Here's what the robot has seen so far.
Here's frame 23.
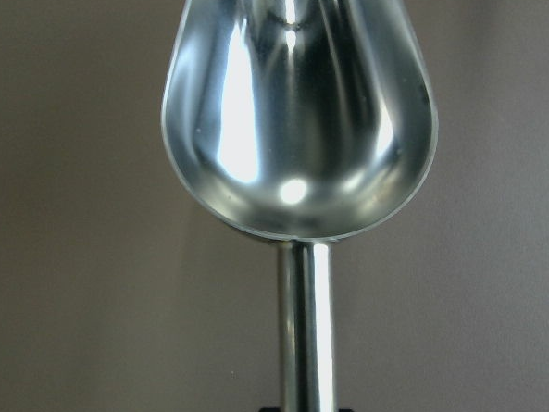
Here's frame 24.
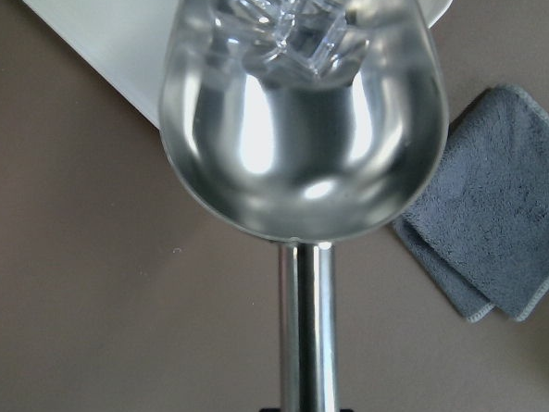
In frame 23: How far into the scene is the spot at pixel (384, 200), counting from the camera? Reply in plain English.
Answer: Looks like 0.142 metres.
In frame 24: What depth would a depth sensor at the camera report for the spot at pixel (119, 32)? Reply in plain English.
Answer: 0.283 metres from the camera.
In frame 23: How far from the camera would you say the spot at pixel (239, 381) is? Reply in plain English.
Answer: Maybe 0.247 metres.
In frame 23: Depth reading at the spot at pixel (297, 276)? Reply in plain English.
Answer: About 0.110 metres from the camera.
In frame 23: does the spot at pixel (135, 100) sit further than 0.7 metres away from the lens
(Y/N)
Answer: N
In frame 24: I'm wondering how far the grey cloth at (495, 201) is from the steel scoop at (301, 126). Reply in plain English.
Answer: I'd say 0.211 metres.
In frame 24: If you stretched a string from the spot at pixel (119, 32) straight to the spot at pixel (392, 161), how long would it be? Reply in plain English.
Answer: Around 0.223 metres.
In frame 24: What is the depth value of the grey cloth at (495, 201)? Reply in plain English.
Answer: Its depth is about 0.295 metres.
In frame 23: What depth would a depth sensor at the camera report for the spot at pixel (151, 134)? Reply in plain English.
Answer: It's 0.270 metres away.
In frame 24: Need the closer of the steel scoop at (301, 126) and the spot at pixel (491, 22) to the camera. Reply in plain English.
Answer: It's the steel scoop at (301, 126).
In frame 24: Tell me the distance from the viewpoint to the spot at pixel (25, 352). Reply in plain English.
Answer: Roughly 0.292 metres from the viewpoint.
